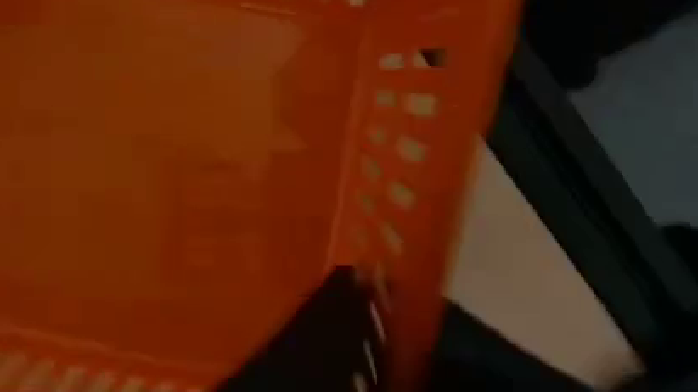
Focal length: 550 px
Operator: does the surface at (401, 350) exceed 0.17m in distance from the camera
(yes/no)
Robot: no
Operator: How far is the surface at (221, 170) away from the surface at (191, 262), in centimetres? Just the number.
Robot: 2.4
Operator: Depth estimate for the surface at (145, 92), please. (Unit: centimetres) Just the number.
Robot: 12.4
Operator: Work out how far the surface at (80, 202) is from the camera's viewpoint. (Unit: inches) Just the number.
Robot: 5.0
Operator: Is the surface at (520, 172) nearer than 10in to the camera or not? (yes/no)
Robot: yes
